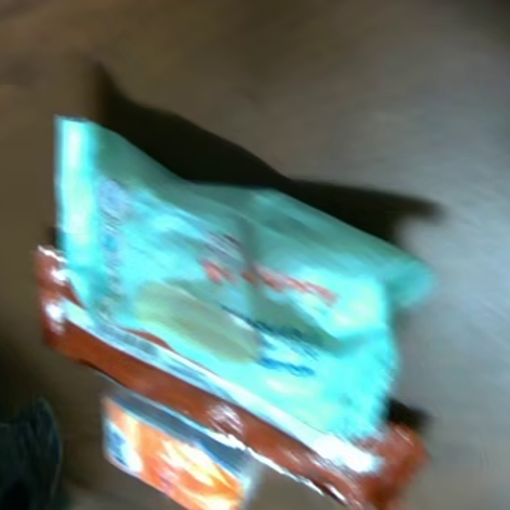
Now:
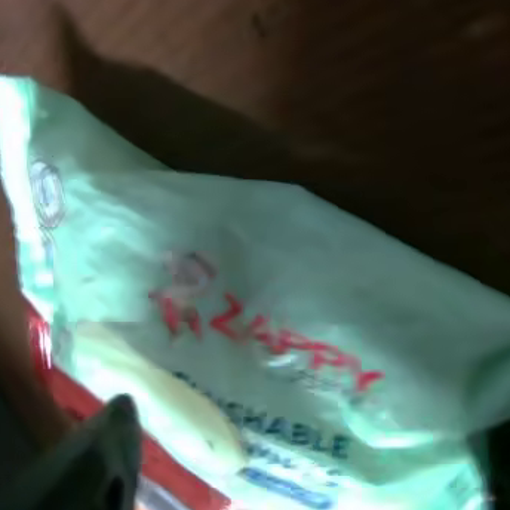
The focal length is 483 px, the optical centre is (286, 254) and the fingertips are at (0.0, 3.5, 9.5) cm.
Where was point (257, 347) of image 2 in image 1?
[267, 287]
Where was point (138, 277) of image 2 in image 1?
[190, 252]
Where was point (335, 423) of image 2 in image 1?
[314, 326]
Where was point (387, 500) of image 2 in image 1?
[344, 366]
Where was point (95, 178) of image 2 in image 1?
[155, 191]
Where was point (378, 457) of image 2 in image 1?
[338, 342]
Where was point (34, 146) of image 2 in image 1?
[102, 169]
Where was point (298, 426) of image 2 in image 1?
[294, 330]
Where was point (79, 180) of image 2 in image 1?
[145, 192]
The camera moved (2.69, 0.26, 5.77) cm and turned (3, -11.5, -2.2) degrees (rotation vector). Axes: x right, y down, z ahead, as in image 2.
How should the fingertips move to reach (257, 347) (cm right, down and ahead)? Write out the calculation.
In image 1: (267, 287)
Lens distortion: small
With the camera's turn undone = (267, 287) rotated by (-3, 11.5, 2.2) degrees = (363, 314)
Parallax in x = 363 − 257 = 106 px
Pixels from centre = 363 − 286 = 77 px
Depth = (focal length × move right − pixels from centre × move ahead) ÷ parallax = (483 × 2.69 − 77 × 5.77) ÷ 106 = (1299.27 − 444.29) ÷ 106 = 854.98 ÷ 106 = 8.1 cm
Right of the camera = (x − centre x) × depth ÷ focal length = (257 − 286) × 8.1 ÷ 483 = -0.5 cm
Down from the camera = (y − centre y) × depth ÷ focal length = (347 − 254) × 8.1 ÷ 483 = 1.6 cm
Offset = (right, down, depth) − fingertips = (-0.5, 1.6, 8.1) − (0.0, 3.5, 9.5) = (-0.5, -1.9, -1.4) cm
Between the fingers? no
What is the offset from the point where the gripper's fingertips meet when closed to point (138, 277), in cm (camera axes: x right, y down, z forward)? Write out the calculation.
In image 1: (190, 252)
Lens distortion: small
With the camera's turn undone = (190, 252) rotated by (-3, 11.5, 2.2) degrees = (288, 275)
Parallax in x = 288 − 138 = 150 px
Pixels from centre = 288 − 286 = 2 px
Depth = (focal length × move right − pixels from centre × move ahead) ÷ parallax = (483 × 2.69 − 2 × 5.77) ÷ 150 = (1299.27 − 11.54) ÷ 150 = 1287.73 ÷ 150 = 8.6 cm
Right of the camera = (x − centre x) × depth ÷ focal length = (138 − 286) × 8.6 ÷ 483 = -2.6 cm
Down from the camera = (y − centre y) × depth ÷ focal length = (277 − 254) × 8.6 ÷ 483 = 0.4 cm
Offset = (right, down, depth) − fingertips = (-2.6, 0.4, 8.6) − (0.0, 3.5, 9.5) = (-2.6, -3.1, -0.9) cm
Between the fingers? no
